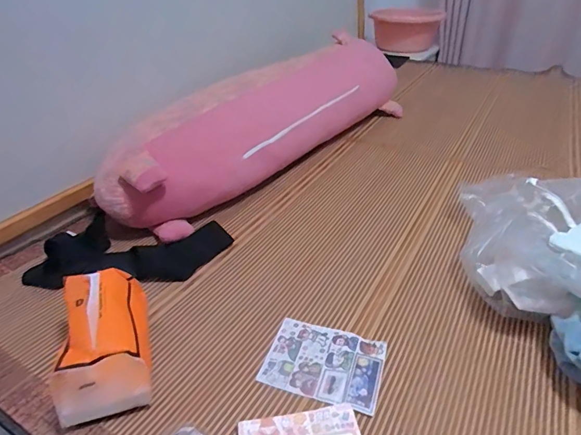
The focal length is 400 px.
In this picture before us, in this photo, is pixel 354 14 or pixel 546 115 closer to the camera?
pixel 546 115

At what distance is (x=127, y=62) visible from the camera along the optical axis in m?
1.083

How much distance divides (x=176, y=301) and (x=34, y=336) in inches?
7.02

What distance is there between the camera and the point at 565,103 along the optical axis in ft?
3.999

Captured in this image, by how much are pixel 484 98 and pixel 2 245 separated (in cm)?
132.0

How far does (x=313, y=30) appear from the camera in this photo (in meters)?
1.642

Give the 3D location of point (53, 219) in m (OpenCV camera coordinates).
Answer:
(-0.428, 0.004, 0.731)

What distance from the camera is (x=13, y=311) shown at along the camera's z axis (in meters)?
0.560

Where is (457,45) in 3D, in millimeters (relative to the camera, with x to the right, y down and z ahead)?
(787, -812, 1904)

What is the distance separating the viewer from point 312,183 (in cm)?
85.3

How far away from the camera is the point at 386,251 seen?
2.230 ft

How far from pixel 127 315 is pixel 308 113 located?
0.609 metres

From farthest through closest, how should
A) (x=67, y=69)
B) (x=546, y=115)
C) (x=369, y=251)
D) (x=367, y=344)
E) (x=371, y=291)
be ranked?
(x=546, y=115) > (x=67, y=69) > (x=369, y=251) > (x=371, y=291) > (x=367, y=344)

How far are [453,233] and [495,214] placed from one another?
101mm

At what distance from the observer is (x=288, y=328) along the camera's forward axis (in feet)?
1.760

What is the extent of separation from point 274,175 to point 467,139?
0.525 m

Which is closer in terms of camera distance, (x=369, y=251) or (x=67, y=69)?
(x=369, y=251)

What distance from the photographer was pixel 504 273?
0.553 meters

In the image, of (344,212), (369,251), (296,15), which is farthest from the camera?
(296,15)

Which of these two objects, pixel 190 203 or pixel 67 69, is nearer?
pixel 190 203

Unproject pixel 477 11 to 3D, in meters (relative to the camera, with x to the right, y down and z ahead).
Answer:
(0.845, -0.932, 1.822)

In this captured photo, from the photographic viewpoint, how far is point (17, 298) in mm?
582

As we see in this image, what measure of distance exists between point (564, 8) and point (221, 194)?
1809mm
